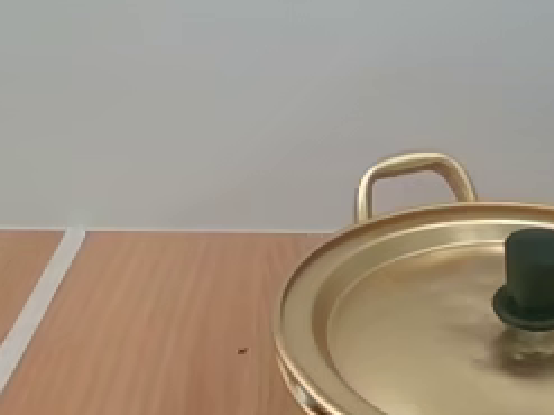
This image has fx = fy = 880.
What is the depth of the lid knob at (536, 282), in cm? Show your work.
Actual size ≈ 3.2 cm
Opposite edges: (536, 229), (536, 330)
Size in pixels = 330 - 229 = 101 px
Distance from the camera = focal length · actual size / size in pixels = 880 · 3.2 / 101 = 27.9 cm
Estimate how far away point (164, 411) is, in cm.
36.0
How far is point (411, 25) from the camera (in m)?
0.44
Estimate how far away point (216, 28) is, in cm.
43.8
